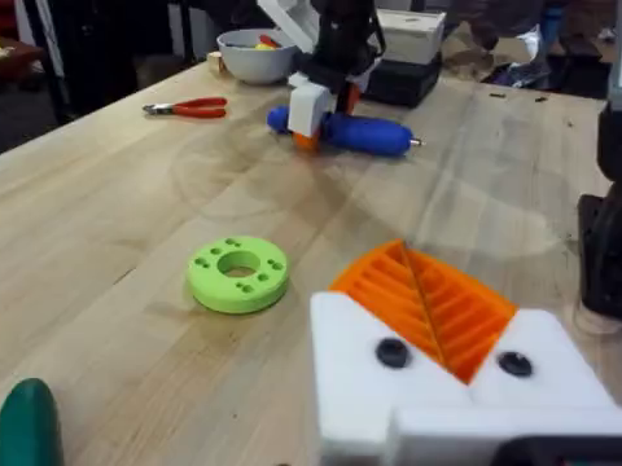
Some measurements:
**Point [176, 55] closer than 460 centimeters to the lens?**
yes

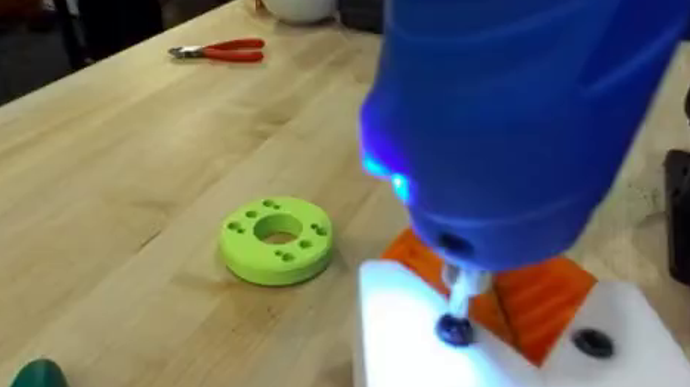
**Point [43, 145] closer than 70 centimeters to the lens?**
yes

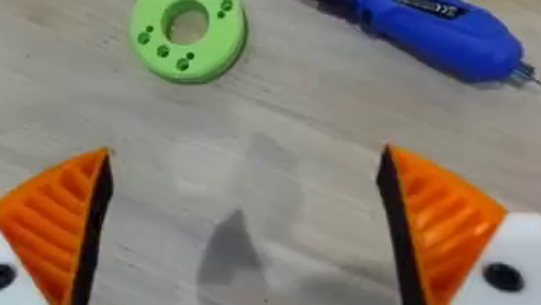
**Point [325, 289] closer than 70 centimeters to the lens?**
yes

